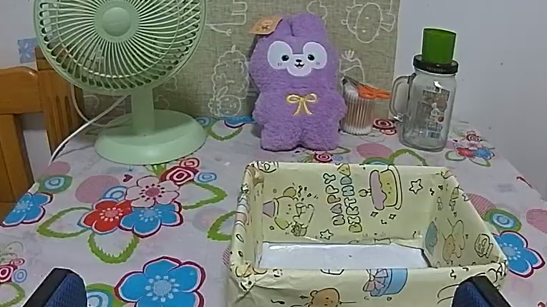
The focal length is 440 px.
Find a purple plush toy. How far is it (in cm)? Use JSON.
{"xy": [300, 106], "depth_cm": 64.5}
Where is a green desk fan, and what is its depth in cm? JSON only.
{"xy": [121, 9], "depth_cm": 47.7}
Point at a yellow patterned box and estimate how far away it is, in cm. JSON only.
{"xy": [292, 207], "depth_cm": 41.8}
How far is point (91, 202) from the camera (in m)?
0.52
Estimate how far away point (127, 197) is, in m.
0.53
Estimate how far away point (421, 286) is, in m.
0.27
